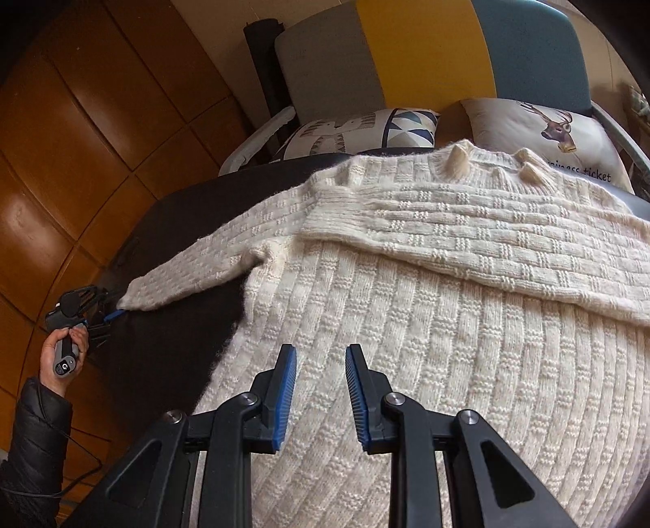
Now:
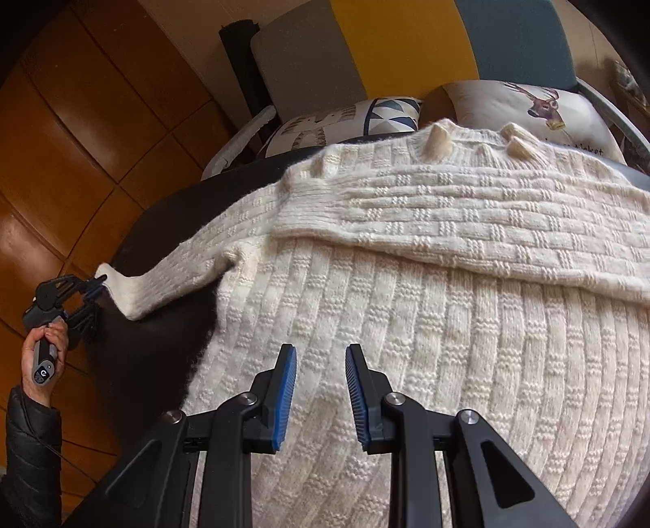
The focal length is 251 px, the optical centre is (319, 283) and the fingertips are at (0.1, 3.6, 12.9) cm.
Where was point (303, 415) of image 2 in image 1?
[329, 402]
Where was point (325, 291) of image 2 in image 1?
[351, 292]
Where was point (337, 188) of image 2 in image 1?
[363, 198]
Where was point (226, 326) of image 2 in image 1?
[253, 319]
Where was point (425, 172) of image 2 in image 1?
[444, 190]
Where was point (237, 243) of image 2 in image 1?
[265, 241]
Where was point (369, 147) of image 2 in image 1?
[393, 160]
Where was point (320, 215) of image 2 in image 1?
[347, 222]
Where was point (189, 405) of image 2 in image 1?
[212, 392]
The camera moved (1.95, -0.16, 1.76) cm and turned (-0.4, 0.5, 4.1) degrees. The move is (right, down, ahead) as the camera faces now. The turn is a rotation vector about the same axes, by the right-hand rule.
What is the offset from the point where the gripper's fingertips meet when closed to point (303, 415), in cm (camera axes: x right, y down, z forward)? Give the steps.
Match in image 1: (329, 402)
Lens distortion: too large to triangulate
Estimated depth: about 13.0 cm
Right of the camera: about -0.9 cm
Down from the camera: about 7.6 cm
From the fingertips = (right, down, depth) - fingertips = (-0.9, 7.6, 13.0) - (0.1, 3.6, 12.9) = (-1.0, 4.0, 0.1) cm
If I closed now, would that point be between the fingertips? no
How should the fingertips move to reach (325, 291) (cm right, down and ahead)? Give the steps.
Match in image 1: (351, 292)
Lens distortion: small
Corrected for the turn = (351, 292) rotated by (0.4, -0.5, -4.1) degrees = (349, 288)
Shift in x = 349 - 325 = 24 px
Pixels from centre = 349 - 319 = 30 px
Depth = (focal length * move right - pixels from centre * move ahead) / shift = (251 * 1.95 - 30 * 1.76) / 24 = (489.45 - 52.8) / 24 = 436.65 / 24 = 18.2 cm
Right of the camera = (x - centre x) * depth / focal length = (325 - 319) * 18.2 / 251 = 0.4 cm
Down from the camera = (y - centre y) * depth / focal length = (291 - 283) * 18.2 / 251 = 0.6 cm
From the fingertips = (right, down, depth) - fingertips = (0.4, 0.6, 18.2) - (0.1, 3.6, 12.9) = (0.3, -3.0, 5.3) cm
If I closed now, would that point be between the fingertips? no
